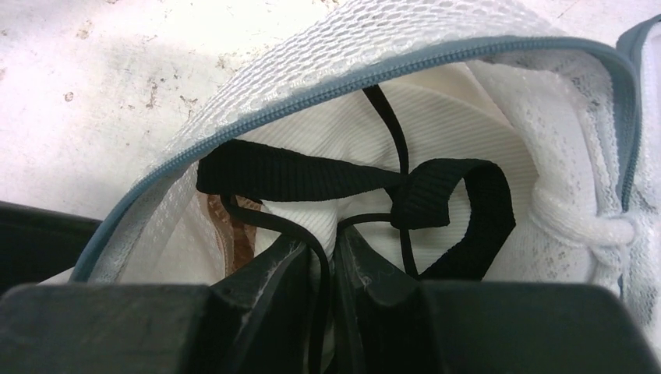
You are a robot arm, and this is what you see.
Does the straight-line distance between the gripper's fingertips and the laundry bag near <450, 124> exceed 0.12 m? Yes or no? Answer: No
If we moved the zipper near <450, 52> instead of the camera, which way sideways would it need to go to be horizontally centred in the photo? Answer: left
Using the laundry bag near <450, 124> as the baseline, is the zipper near <450, 52> closer to the camera or farther from it? Answer: closer
